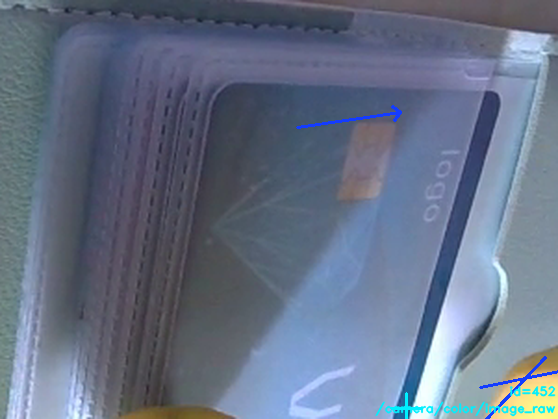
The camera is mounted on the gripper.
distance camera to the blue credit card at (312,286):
4.1 inches
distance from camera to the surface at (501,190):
5.3 inches
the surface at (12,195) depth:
3.0 inches
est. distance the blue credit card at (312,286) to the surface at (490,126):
1.7 inches
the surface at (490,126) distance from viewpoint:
4.8 inches
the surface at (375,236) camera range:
4.3 inches
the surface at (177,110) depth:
3.1 inches
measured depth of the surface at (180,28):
3.3 inches
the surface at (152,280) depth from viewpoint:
3.4 inches
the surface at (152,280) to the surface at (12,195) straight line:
0.8 inches
